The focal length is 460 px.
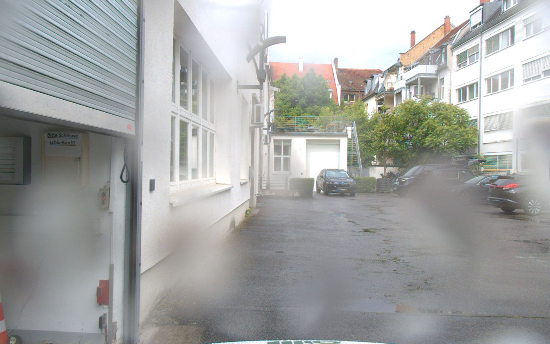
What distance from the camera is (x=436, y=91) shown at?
157ft

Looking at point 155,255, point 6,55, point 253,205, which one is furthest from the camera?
point 253,205

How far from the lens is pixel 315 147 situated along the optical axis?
3397cm

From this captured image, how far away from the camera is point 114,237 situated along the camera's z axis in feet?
12.4

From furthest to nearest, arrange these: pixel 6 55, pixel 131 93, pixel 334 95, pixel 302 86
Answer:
pixel 334 95
pixel 302 86
pixel 131 93
pixel 6 55

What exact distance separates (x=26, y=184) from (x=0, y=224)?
39 cm

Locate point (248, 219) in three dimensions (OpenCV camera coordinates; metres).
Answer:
(-0.86, 1.31, 12.71)

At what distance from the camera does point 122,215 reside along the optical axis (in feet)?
12.6

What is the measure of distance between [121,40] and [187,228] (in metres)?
2.66

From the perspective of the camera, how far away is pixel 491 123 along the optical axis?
1481 inches

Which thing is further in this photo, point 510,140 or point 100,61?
point 510,140

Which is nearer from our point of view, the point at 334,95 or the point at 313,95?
the point at 313,95

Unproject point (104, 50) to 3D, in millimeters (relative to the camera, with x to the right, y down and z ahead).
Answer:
(-1163, -751, 3083)

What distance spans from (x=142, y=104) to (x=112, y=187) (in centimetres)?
70

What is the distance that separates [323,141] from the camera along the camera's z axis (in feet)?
111

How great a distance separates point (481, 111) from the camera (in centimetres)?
3919

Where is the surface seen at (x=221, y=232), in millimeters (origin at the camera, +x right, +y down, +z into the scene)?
(-1075, 1126, 8627)

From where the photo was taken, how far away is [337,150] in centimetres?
3389

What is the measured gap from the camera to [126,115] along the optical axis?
11.8 feet

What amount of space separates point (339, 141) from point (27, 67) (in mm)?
32043

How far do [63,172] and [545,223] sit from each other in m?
14.1

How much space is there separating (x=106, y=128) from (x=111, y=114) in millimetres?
126

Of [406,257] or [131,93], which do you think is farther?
[406,257]
